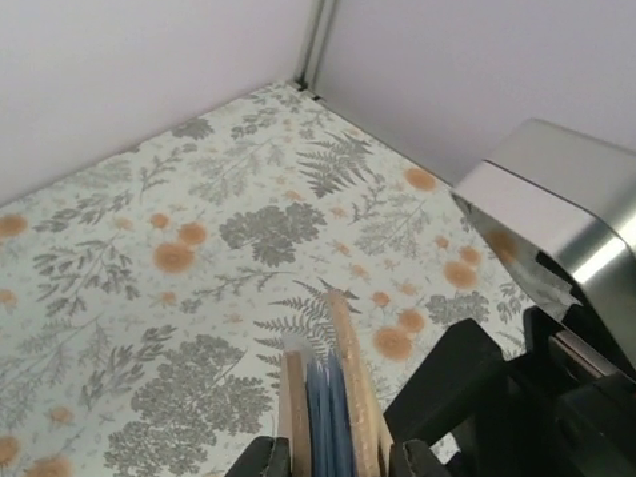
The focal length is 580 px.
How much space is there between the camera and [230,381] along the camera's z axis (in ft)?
1.659

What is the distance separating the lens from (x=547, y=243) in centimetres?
9.4

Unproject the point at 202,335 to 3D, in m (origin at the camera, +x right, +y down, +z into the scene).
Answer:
(-0.107, 0.090, 0.534)

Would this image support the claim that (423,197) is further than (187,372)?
Yes

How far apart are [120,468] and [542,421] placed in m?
0.367

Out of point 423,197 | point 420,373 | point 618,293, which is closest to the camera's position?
point 618,293

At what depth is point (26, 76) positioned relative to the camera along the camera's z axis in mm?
532

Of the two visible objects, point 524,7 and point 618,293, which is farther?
point 524,7

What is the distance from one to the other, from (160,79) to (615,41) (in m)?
0.531

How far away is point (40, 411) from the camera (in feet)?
1.474

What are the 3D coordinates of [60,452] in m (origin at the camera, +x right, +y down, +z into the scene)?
(-0.194, 0.161, 0.430)

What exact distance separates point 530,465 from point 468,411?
36 mm

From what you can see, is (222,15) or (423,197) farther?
(423,197)

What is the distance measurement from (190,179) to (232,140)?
10.0cm

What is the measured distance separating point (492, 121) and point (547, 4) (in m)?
0.162

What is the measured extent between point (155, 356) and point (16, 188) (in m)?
0.243

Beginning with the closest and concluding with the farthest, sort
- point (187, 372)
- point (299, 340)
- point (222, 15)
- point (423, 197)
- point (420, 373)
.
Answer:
point (420, 373), point (187, 372), point (299, 340), point (222, 15), point (423, 197)

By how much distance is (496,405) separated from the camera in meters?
0.157

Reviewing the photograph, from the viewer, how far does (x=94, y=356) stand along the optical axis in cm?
49.3

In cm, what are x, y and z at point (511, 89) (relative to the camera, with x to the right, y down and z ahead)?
(25.6, -19.6, 76.5)

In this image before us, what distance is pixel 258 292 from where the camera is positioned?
585 millimetres

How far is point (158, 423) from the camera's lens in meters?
0.464

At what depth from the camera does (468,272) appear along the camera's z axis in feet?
2.244
